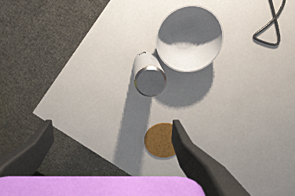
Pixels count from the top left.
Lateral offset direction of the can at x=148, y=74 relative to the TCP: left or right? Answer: right
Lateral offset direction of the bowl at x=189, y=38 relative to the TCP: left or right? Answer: right
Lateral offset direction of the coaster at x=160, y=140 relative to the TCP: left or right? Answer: right
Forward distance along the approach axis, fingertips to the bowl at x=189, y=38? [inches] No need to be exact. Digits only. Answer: 13
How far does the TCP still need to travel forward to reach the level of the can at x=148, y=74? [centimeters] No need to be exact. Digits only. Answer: 20
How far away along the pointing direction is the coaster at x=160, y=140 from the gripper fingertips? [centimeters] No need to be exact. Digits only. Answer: 32
